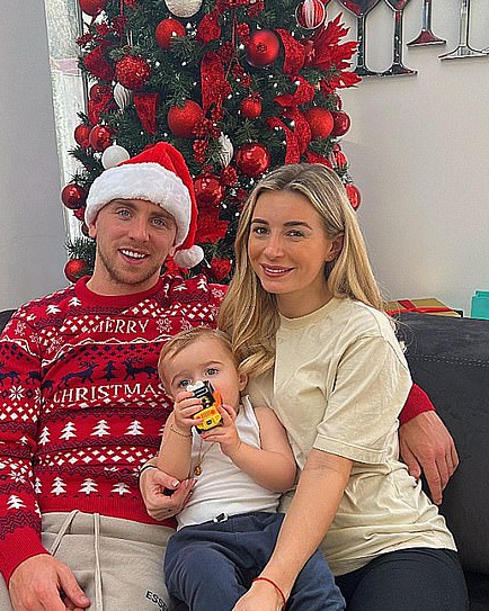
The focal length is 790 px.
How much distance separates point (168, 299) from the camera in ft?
5.64

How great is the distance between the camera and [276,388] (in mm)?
1465

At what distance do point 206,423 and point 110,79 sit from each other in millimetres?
1401

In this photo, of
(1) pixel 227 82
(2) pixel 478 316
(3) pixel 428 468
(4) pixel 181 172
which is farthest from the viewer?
(2) pixel 478 316

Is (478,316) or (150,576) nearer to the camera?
(150,576)

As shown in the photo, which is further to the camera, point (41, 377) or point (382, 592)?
point (41, 377)

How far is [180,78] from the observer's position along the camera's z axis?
7.25 ft

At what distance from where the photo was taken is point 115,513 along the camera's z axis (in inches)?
58.7

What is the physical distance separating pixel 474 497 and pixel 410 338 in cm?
36

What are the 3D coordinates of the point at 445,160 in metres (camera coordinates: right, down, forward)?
(0.78, -0.57, 3.08)

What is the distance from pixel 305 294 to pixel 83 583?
2.13 feet

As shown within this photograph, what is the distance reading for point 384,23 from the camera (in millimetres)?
3095

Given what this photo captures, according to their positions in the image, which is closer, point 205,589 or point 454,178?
point 205,589

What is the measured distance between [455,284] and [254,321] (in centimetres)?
181

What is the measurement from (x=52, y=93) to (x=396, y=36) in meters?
1.36

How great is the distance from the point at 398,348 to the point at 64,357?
681mm

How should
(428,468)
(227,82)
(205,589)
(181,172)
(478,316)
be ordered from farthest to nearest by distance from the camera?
(478,316) → (227,82) → (181,172) → (428,468) → (205,589)

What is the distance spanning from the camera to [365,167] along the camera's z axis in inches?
128

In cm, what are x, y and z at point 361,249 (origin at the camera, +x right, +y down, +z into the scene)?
(22, -11, 148)

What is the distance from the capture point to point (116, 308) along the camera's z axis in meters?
1.67

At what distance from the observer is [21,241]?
2.89 m

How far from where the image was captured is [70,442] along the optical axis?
1.55m

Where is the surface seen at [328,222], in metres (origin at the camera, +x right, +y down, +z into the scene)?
(0.15, -0.15, 1.44)
